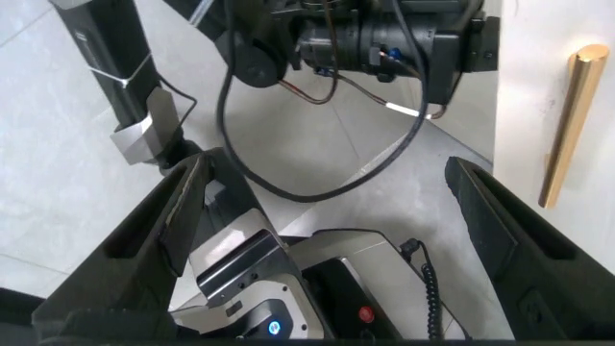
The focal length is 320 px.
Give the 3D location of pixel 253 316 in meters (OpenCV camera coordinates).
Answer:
(-0.095, 0.258, 0.559)

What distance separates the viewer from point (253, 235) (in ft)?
2.083

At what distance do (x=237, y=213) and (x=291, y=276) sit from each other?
0.612ft

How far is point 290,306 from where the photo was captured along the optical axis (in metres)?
0.557

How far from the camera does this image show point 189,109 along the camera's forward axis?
0.849m

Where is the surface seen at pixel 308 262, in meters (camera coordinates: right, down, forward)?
(0.007, 0.243, 0.847)

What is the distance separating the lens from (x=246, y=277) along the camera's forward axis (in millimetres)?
612

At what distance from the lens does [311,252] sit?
0.872m

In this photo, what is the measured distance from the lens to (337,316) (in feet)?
2.474

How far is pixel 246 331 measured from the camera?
549mm

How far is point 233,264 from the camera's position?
23.98 inches

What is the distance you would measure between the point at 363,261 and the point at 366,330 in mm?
168

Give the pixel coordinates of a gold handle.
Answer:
[572,125]
